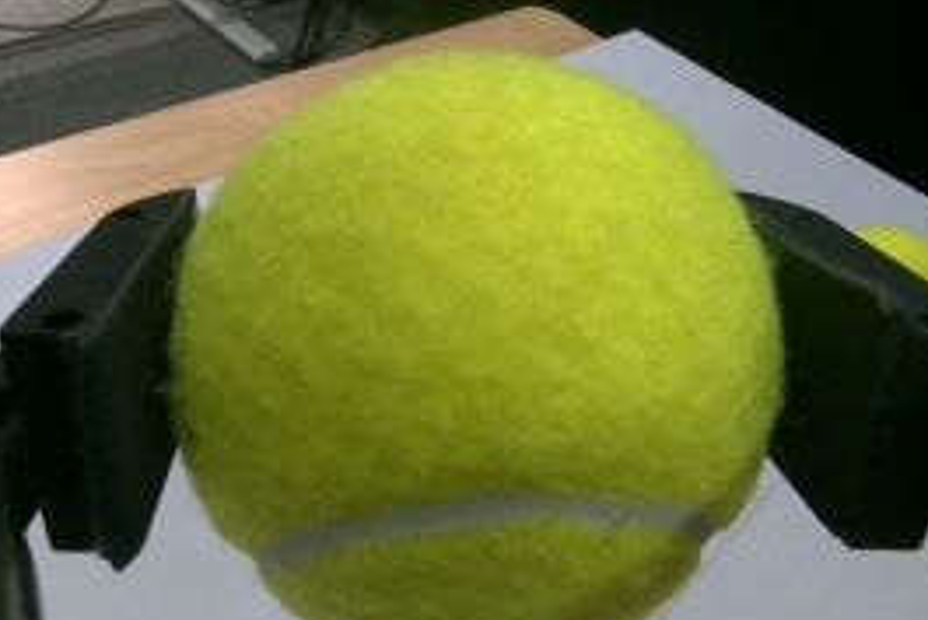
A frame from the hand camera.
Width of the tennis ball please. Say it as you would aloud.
Five centimetres
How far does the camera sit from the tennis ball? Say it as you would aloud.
Five centimetres
